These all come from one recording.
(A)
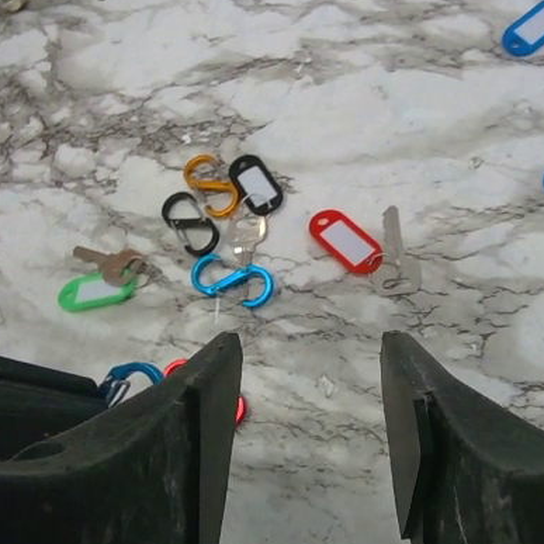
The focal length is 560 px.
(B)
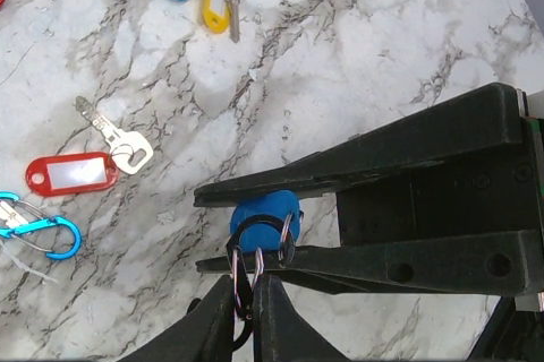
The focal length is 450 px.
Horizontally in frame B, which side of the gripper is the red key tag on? left
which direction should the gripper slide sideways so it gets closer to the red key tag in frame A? right
